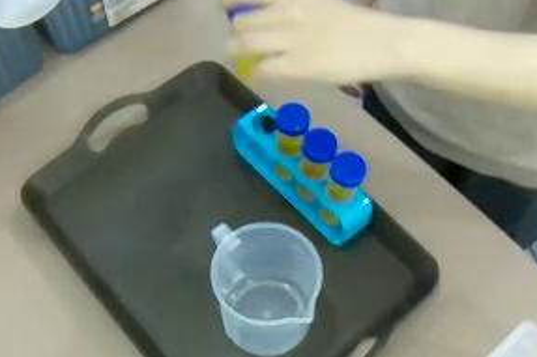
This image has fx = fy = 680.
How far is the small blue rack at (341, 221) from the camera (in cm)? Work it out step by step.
Real span ≈ 17.8 cm
Edge pixels: (242, 116), (362, 231)
Span in pixels = sqrt((362 - 242)^2 + (231 - 116)^2) = 166 px
Distance = focal length * real span / span in pixels = 680 * 17.8 / 166 = 72.9 cm
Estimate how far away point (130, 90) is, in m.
0.83
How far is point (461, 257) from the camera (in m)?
0.70
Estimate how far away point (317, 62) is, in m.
0.51
